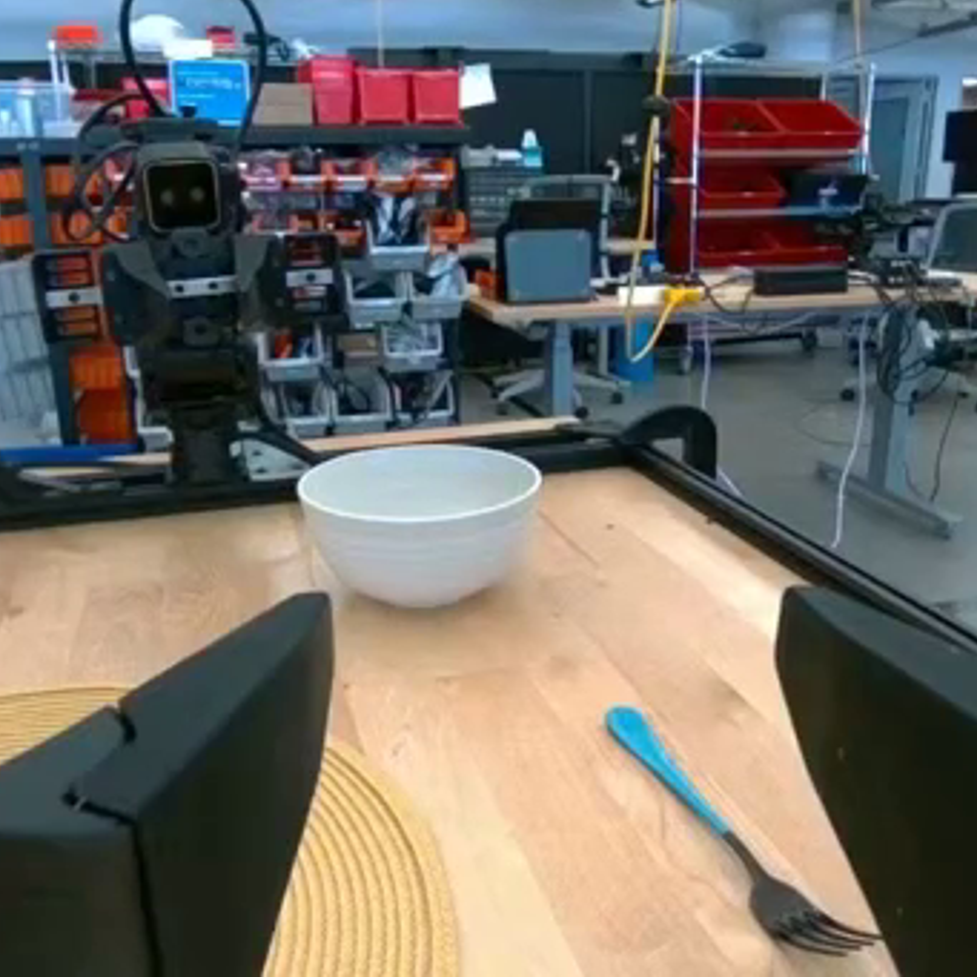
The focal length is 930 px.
Projected onto the approach axis, the distance from the fingertips to the white bowl at (396, 562) comes to 0.37 m.
With respect to the fingers, the teal handle at (626, 723) is located on the right.
The lateral correction needed for the white bowl at (396, 562) is to the left.
The fork at (792, 921) lies to the gripper's right.
